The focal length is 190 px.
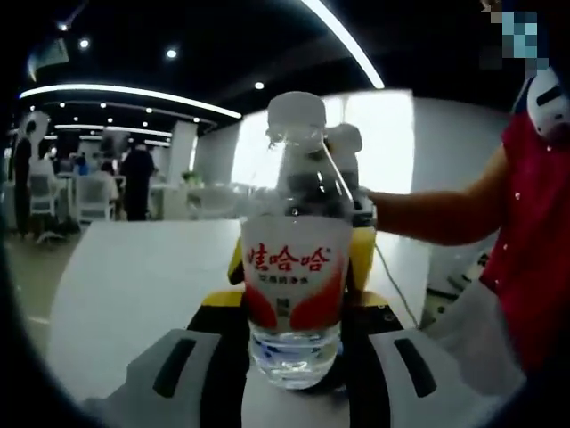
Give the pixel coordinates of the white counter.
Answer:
(125, 286)

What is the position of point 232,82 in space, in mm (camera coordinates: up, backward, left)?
(2539, -3045, 1222)

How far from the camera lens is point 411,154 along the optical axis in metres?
2.088

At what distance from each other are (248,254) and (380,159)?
2.708m

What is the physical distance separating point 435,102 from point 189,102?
4487 mm

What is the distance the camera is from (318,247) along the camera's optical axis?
74 mm

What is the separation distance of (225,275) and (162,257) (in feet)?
0.799

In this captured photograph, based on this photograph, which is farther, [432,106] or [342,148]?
[432,106]

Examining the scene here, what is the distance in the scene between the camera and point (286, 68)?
259.0 centimetres

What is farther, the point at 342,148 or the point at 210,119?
the point at 210,119

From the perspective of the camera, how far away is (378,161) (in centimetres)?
240.2

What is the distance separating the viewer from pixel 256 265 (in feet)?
0.261

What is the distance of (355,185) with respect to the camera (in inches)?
7.53

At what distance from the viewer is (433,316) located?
1282 millimetres

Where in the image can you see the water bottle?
(296, 259)

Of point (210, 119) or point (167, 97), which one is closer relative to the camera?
point (167, 97)

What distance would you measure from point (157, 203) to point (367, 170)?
3359 mm

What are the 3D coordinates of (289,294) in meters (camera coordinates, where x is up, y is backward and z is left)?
(-0.037, -0.076, 0.002)

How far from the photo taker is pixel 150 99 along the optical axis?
3119 mm
